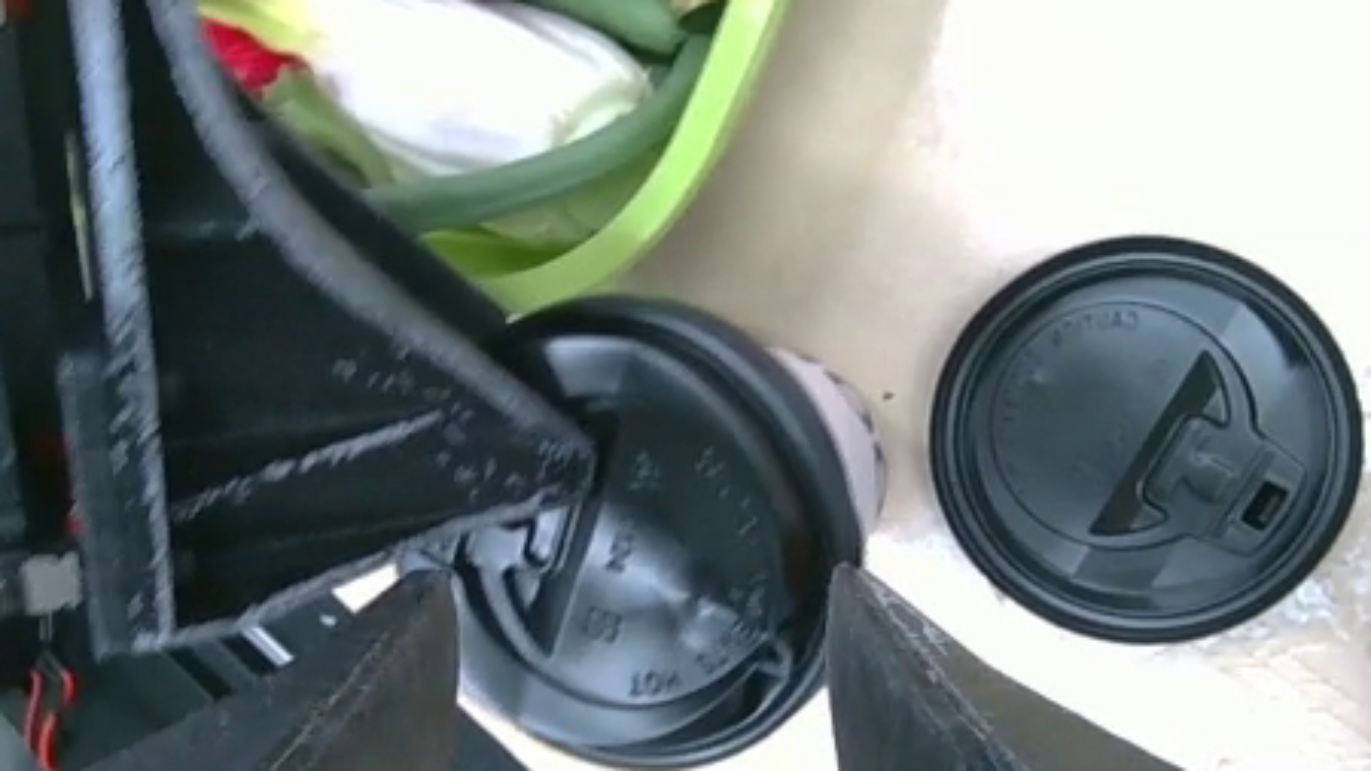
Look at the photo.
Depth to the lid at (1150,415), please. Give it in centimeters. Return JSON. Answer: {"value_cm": 27.9}
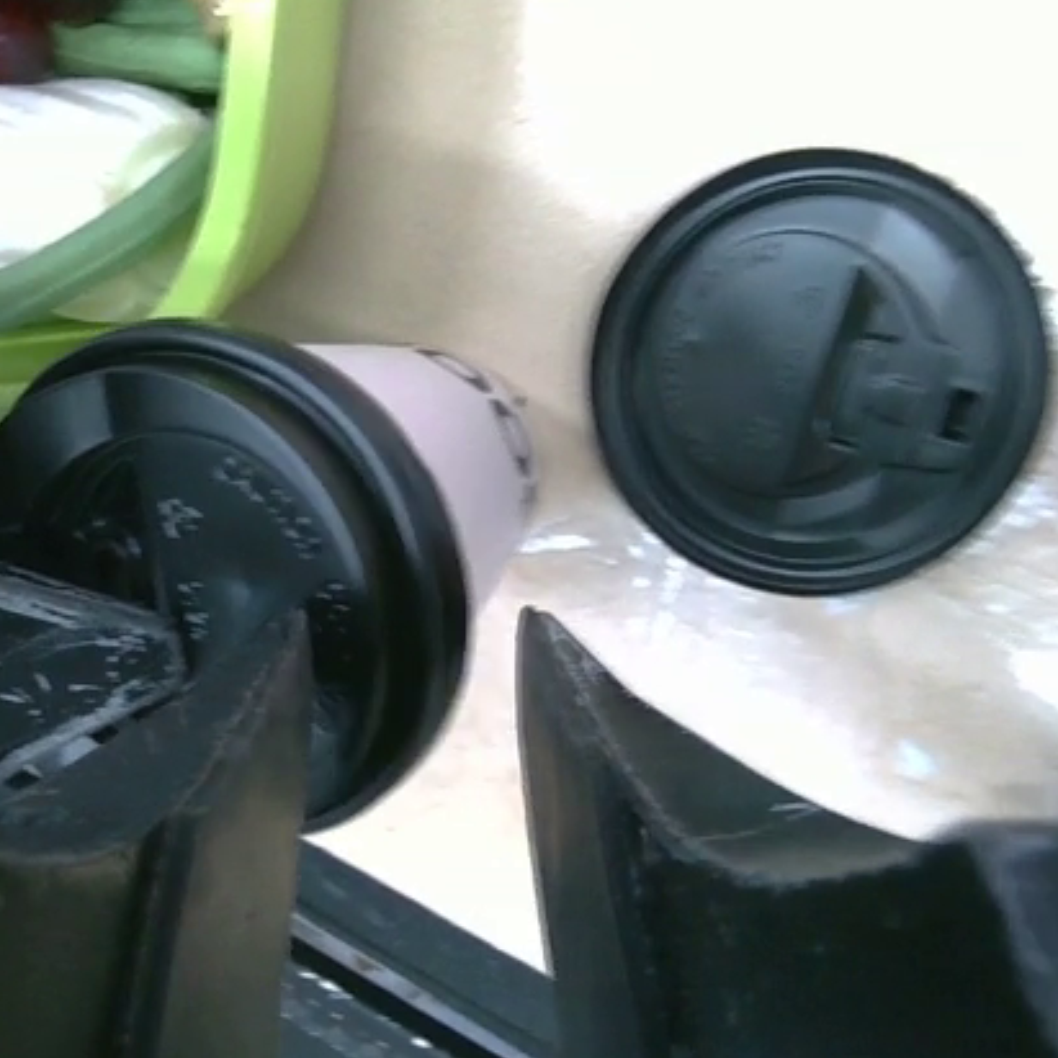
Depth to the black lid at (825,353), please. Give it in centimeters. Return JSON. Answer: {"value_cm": 21.8}
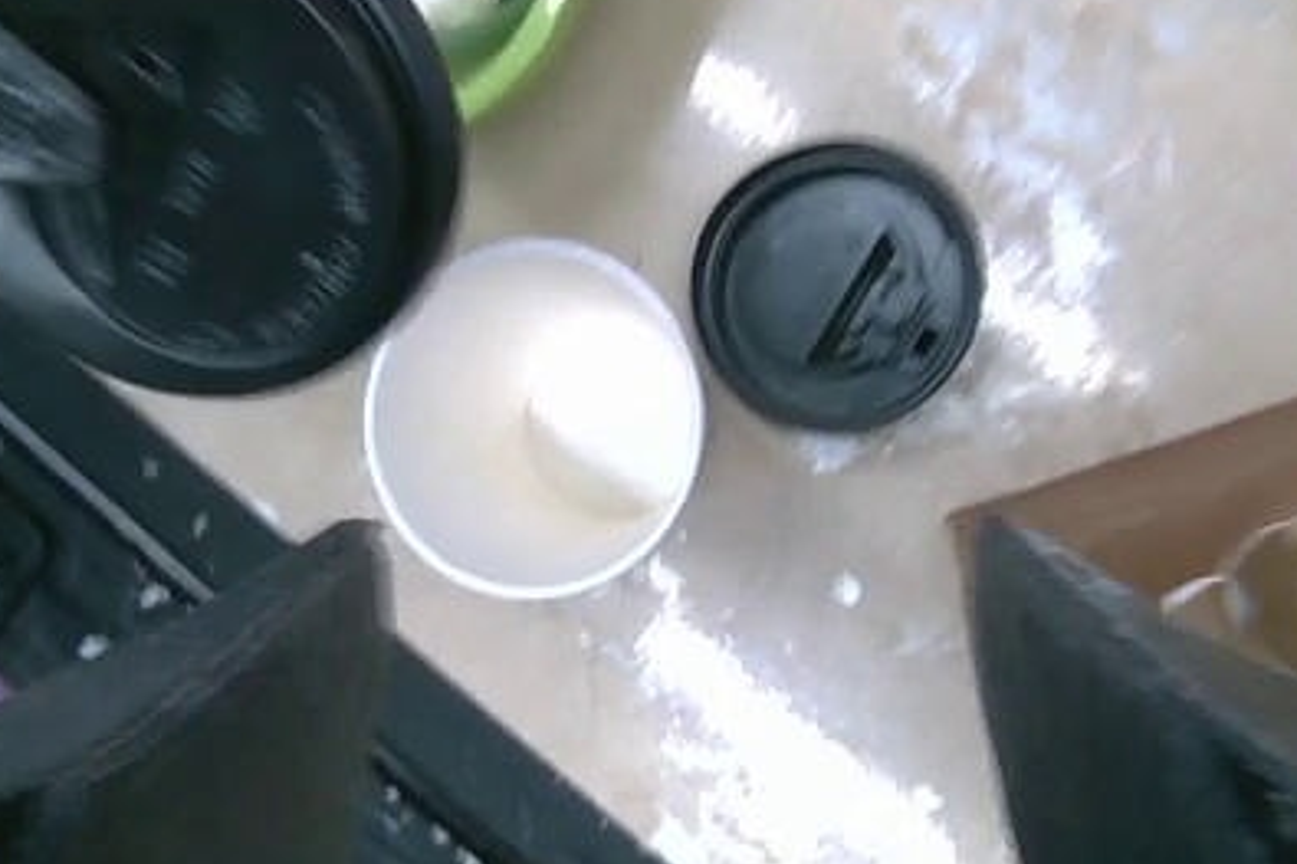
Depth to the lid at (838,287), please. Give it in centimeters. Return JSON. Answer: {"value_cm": 41.4}
